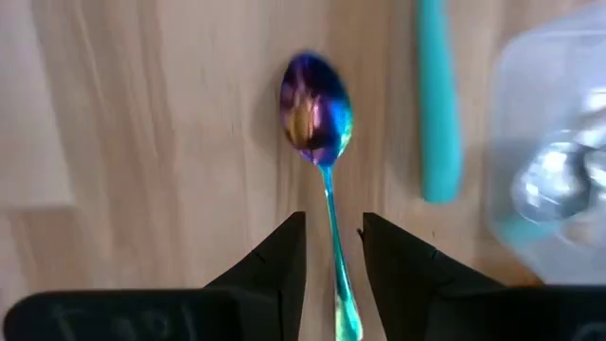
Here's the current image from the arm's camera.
> Give me the range from the camera to the iridescent spoon near (317, 123). Measure in centimeters.
13.6 cm.
> How big is the sideways gap from the hand to the teal-handled spoon near (437, 104), and which way (centimeters)?
Right by 5.6 cm.
> Q: Based on the wrist camera image, which vertical direction must the end effector shift to point directly at the iridescent spoon near (317, 123)?
Up.
> Compute the lateral displacement of the iridescent spoon near (317, 123) from the center of the fingertips. Measure in centimeters.
Left by 0.7 cm.
> Would the gripper still be short of the teal-handled spoon near (437, 104) after advancing 20 cm in the direction it points?
No.
